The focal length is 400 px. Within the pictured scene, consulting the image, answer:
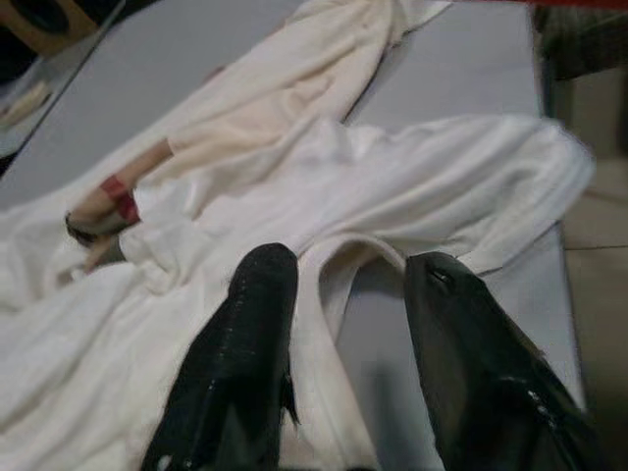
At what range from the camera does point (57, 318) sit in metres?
0.283

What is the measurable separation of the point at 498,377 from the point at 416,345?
33 mm

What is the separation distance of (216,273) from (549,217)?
0.177 metres

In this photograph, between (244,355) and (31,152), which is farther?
(31,152)

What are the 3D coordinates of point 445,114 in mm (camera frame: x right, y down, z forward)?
(80, -75, 246)

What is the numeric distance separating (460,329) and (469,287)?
11 mm

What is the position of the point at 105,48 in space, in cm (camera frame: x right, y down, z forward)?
(-41.1, -36.4, 77.0)

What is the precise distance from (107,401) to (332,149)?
0.649ft

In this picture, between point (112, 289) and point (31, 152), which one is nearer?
point (112, 289)

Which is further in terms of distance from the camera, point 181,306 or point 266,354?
point 181,306

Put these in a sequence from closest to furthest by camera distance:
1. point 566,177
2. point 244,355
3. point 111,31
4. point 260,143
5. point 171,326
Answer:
1. point 244,355
2. point 566,177
3. point 171,326
4. point 260,143
5. point 111,31

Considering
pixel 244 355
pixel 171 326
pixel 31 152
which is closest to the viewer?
pixel 244 355

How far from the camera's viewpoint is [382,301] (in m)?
0.195

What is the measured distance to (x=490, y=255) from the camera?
182 millimetres

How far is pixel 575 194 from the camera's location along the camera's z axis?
177 millimetres

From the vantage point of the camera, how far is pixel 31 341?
28.2 centimetres

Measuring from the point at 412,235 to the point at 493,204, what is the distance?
42 millimetres

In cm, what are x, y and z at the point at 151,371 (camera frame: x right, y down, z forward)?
(-9.4, 7.7, 22.6)

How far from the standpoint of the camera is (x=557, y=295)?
0.162 metres

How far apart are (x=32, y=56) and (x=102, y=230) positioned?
91.3 centimetres

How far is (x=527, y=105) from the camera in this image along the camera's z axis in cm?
22.0

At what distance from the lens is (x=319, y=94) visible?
1.000 ft

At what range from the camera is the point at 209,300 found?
230 mm
